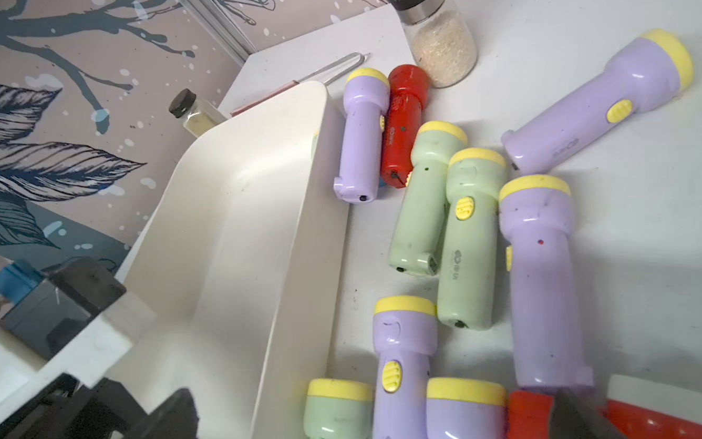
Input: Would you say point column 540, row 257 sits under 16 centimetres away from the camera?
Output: nope
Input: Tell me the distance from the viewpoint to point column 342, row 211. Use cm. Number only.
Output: 34.1
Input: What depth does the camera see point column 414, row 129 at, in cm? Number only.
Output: 33.8
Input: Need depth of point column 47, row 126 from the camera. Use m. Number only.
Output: 0.599
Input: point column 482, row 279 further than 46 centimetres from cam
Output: nope
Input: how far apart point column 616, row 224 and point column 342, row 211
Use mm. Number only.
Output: 217
